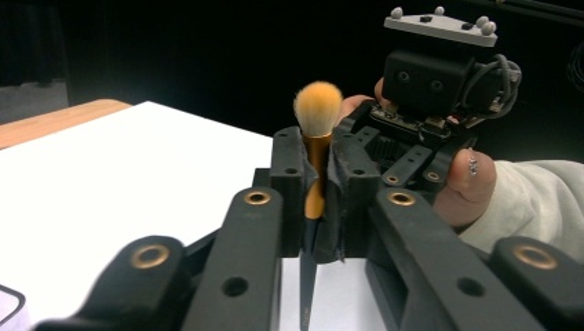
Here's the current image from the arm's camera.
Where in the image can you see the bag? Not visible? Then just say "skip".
skip
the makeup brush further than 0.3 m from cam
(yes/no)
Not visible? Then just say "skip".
No
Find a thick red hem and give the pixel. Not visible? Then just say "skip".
skip
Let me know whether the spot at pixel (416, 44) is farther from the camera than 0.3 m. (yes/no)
No
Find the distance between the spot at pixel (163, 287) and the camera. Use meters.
0.05
